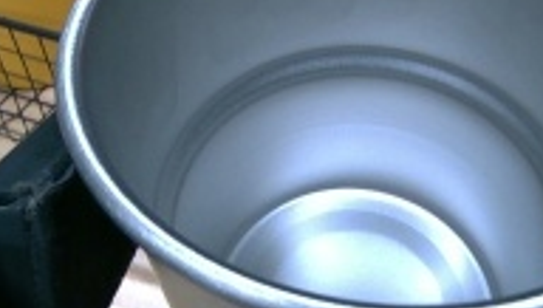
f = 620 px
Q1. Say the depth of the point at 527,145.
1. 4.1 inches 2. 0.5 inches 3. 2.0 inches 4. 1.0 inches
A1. 1. 4.1 inches

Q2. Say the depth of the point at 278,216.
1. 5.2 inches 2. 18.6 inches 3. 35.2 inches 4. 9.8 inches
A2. 1. 5.2 inches

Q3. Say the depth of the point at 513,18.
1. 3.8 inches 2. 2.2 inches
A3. 1. 3.8 inches

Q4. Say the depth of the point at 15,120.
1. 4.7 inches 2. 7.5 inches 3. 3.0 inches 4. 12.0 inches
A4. 4. 12.0 inches

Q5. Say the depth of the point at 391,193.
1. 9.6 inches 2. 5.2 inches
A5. 2. 5.2 inches

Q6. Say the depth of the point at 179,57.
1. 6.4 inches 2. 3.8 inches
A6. 2. 3.8 inches

